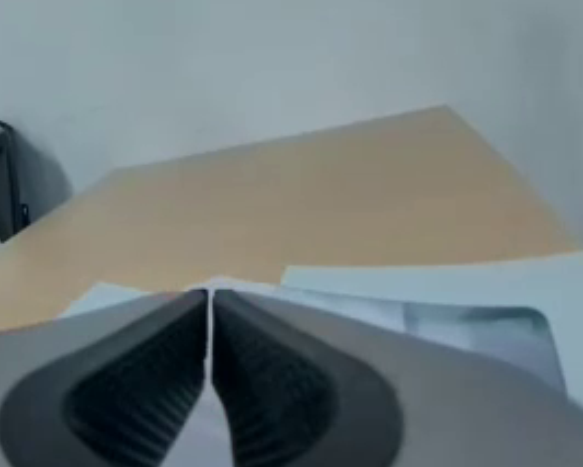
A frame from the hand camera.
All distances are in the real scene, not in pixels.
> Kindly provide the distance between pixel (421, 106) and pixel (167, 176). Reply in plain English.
Roughly 631 mm in a straight line.
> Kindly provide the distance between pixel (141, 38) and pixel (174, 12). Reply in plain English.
Roughly 129 mm in a straight line.
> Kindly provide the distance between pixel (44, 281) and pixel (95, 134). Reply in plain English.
Roughly 648 mm in a straight line.
